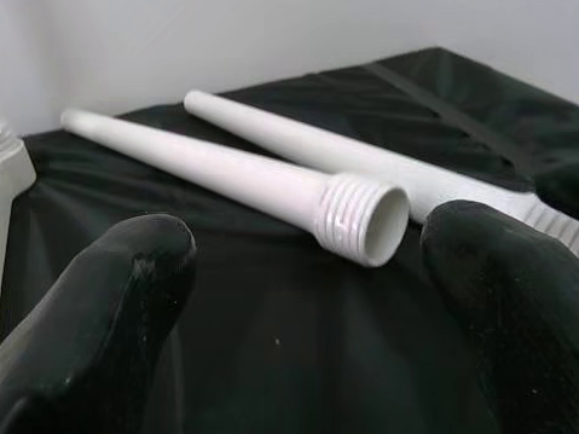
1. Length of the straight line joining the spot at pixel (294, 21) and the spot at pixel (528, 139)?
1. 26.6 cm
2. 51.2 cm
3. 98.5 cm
1. 26.6 cm
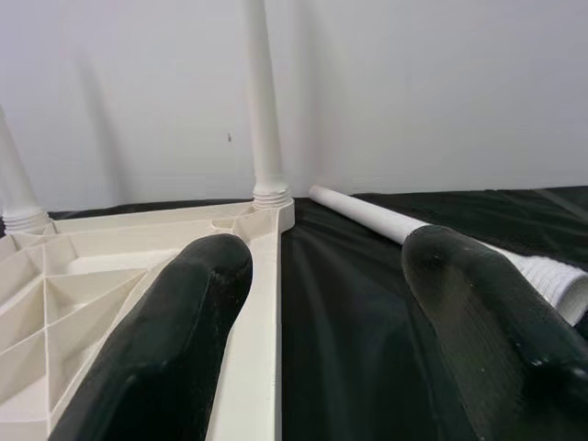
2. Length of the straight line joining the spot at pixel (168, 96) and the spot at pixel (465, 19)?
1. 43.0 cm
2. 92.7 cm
1. 43.0 cm
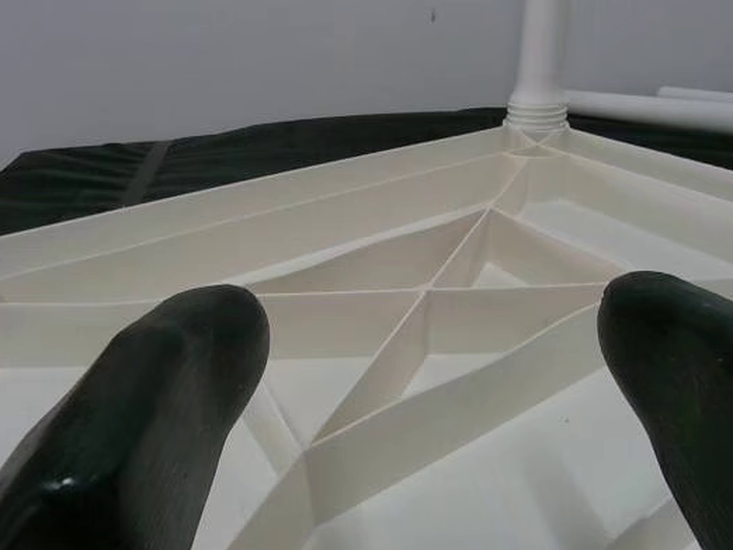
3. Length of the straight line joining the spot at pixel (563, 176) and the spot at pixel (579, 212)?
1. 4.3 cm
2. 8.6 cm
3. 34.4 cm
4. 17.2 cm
1. 4.3 cm
